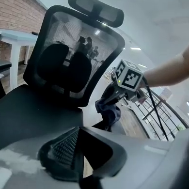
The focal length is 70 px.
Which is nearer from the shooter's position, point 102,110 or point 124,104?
point 102,110

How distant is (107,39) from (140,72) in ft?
1.043

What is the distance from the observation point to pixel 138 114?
235.9 centimetres

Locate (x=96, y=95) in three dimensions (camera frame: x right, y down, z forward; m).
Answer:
(0.063, 0.021, 2.047)

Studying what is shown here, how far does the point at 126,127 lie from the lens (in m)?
1.573

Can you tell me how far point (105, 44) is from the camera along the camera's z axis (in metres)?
0.391

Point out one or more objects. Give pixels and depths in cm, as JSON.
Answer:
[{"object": "cloth", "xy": [109, 109], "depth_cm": 30.6}]

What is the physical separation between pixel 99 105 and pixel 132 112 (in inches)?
103.32

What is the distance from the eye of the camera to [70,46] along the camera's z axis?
0.341m

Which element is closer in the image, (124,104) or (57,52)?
(57,52)

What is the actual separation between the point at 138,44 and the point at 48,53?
3109mm

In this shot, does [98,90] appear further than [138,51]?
No

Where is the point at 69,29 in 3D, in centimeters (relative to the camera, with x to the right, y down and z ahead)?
(-12.4, -37.0, 30.6)

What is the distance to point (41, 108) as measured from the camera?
0.326 metres

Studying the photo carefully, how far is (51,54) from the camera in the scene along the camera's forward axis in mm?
323

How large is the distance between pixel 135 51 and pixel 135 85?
192.65 inches

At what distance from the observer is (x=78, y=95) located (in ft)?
1.532

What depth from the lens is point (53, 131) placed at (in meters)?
0.283
